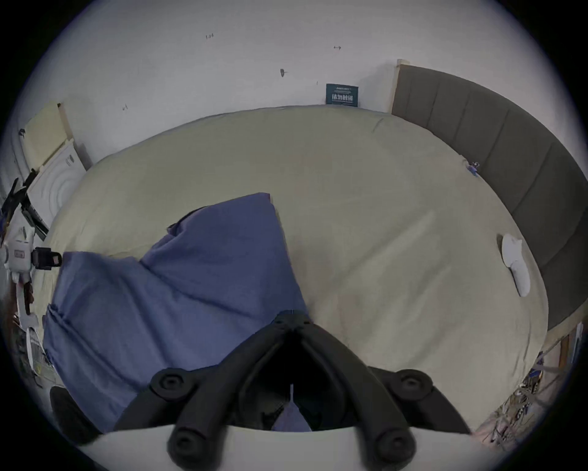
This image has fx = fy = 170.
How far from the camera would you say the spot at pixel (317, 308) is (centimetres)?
approx. 16.3 centimetres
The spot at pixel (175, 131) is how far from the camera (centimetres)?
approx. 63.9 centimetres
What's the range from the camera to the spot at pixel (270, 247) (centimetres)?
approx. 19.4 centimetres
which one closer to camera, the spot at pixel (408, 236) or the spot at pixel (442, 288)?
the spot at pixel (442, 288)
